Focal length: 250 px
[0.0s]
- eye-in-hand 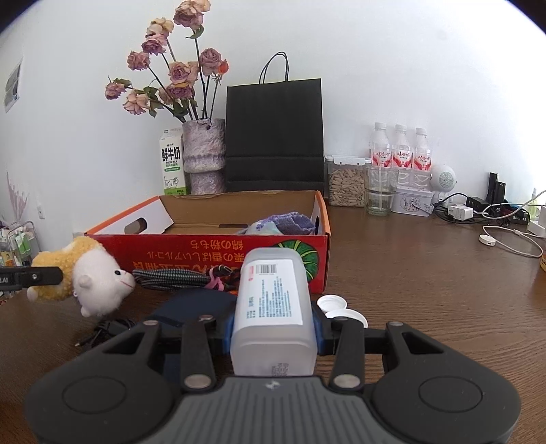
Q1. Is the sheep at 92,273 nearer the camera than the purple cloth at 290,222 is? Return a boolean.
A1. True

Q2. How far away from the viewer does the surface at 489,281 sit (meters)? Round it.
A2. About 0.27m.

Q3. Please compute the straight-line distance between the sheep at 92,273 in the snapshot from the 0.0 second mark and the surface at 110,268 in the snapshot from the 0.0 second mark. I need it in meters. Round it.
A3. Estimated: 0.02m.

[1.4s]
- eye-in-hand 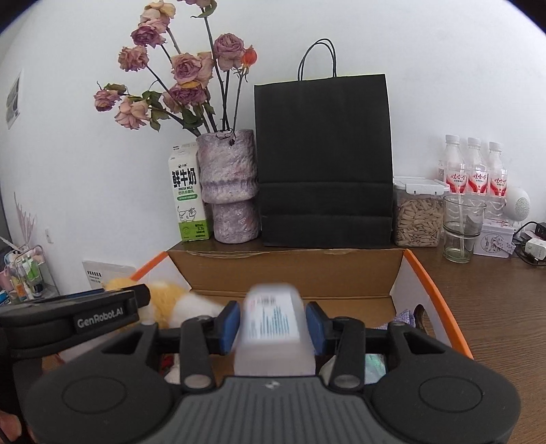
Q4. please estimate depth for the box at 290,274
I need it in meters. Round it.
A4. 0.33m from the camera.

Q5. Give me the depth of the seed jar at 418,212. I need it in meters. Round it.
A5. Somewhere near 0.42m.

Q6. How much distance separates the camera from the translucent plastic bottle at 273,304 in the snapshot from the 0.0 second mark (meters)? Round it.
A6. 0.10m, roughly.

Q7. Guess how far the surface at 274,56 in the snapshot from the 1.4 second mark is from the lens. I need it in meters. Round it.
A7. Estimated at 0.47m.

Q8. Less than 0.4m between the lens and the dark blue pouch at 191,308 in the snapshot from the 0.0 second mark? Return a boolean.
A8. True

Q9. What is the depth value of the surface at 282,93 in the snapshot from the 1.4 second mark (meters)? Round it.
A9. It's about 0.42m away.

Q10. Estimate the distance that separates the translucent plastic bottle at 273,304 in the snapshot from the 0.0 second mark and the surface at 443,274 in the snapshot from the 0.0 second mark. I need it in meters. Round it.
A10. My estimate is 0.31m.

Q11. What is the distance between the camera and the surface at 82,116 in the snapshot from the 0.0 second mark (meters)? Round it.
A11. 0.79m or so.

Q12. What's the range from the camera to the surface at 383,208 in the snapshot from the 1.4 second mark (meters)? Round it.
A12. It's about 0.43m away.

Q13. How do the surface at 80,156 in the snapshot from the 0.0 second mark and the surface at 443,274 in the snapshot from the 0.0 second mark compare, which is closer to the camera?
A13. Closer: the surface at 443,274 in the snapshot from the 0.0 second mark

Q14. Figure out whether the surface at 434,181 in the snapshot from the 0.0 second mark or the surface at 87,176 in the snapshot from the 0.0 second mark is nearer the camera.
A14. It's the surface at 434,181 in the snapshot from the 0.0 second mark.

